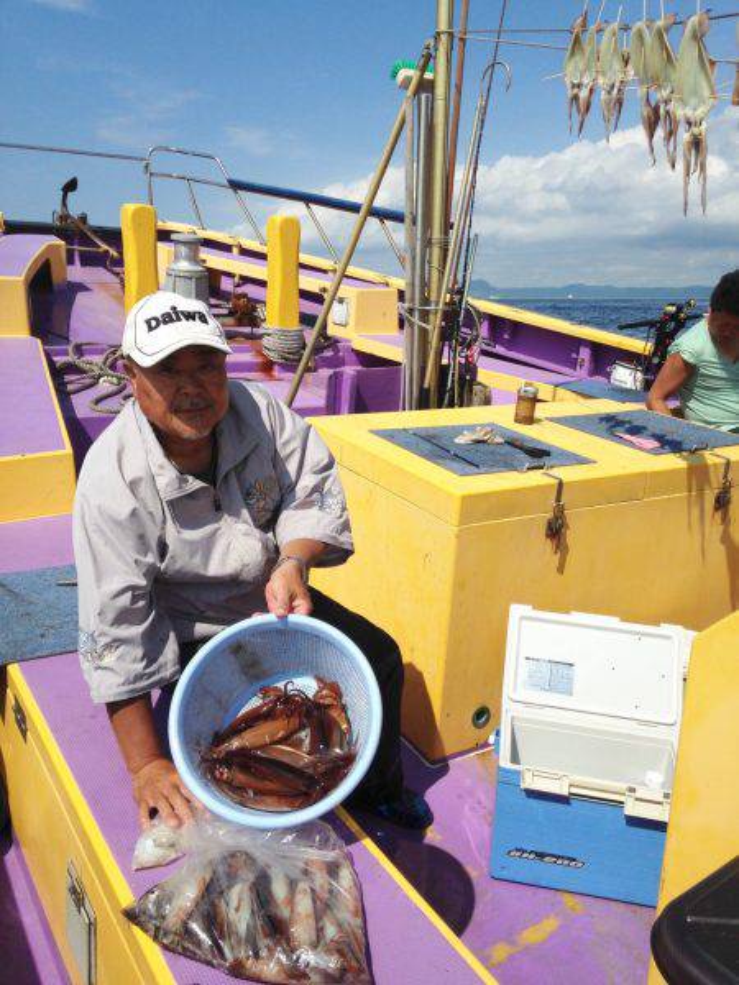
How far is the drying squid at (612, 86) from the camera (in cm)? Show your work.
Edges: (612, 23), (612, 133)
Actual size ≈ 35.2 cm
Apparent size = 133 − 23 = 110 px
Focal length ≈ 730 px
Distance = focal length × actual size ÷ apparent size = 730 × 35.2 ÷ 110 = 233.6 cm
